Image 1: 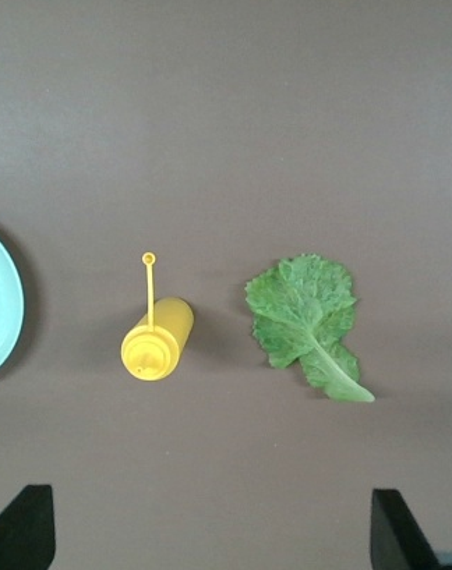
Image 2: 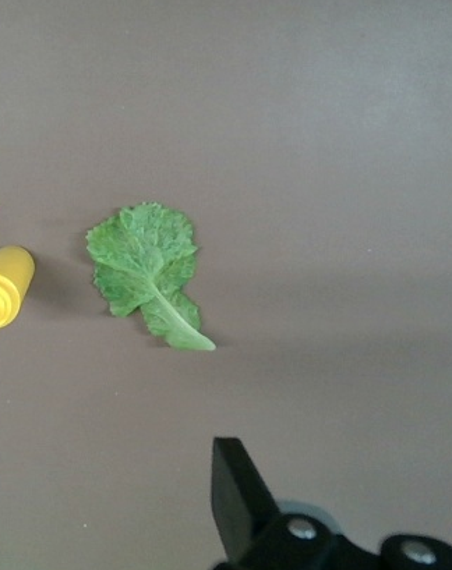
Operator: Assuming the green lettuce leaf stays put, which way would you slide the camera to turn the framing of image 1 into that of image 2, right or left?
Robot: right
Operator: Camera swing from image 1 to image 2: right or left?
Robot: right
